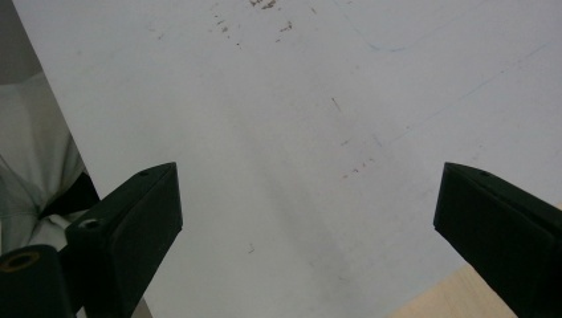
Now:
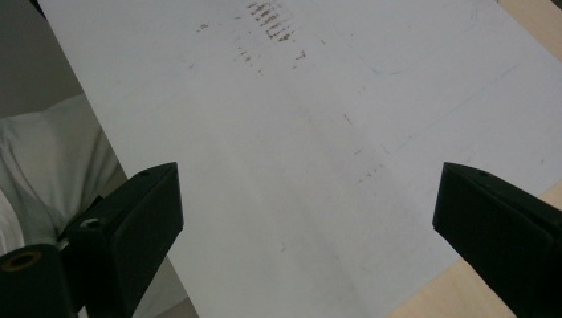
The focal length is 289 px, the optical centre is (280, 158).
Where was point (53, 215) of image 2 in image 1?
[32, 193]
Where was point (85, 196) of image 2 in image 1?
[65, 175]
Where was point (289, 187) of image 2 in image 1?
[263, 180]
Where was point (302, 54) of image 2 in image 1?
[289, 26]
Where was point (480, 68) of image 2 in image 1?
[502, 45]
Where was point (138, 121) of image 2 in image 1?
[100, 99]
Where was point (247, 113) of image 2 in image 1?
[220, 93]
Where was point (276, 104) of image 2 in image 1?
[254, 83]
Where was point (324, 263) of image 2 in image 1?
[296, 268]
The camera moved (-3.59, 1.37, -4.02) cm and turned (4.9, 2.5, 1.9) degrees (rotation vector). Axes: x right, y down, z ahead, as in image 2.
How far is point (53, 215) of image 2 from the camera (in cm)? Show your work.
In image 1: (32, 193)
Lens distortion: small
With the camera's turn undone = (32, 193) rotated by (-4.9, -2.5, -1.9) degrees = (7, 229)
Parallax in x = 7 - 53 = -46 px
Pixels from centre = 7 - 280 = -273 px
Depth = (focal length · move right - pixels from centre · move ahead) / parallax = (289 · (-3.59) - (-273) · (-4.02)) / (-46) = (-1037.51 - 1097.46) / (-46) = -2134.97 / (-46) = 46.4 cm
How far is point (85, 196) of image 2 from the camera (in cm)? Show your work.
In image 1: (65, 175)
Lens distortion: small
With the camera's turn undone = (65, 175) rotated by (-4.9, -2.5, -1.9) degrees = (44, 209)
Parallax in x = 44 - 85 = -41 px
Pixels from centre = 44 - 280 = -236 px
Depth = (focal length · move right - pixels from centre · move ahead) / parallax = (289 · (-3.59) - (-236) · (-4.02)) / (-41) = (-1037.51 - 948.72) / (-41) = -1986.23 / (-41) = 48.4 cm
